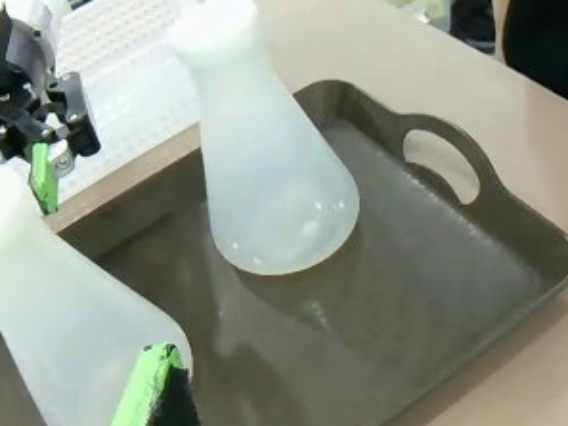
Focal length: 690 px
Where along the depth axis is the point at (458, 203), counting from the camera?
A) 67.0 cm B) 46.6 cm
B) 46.6 cm
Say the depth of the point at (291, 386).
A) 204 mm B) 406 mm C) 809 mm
B) 406 mm
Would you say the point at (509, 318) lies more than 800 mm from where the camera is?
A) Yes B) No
B) No
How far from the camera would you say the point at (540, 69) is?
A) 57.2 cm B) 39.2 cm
A) 57.2 cm
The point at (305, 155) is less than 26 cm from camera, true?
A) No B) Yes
A) No
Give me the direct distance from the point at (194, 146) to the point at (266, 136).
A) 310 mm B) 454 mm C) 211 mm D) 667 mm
C) 211 mm
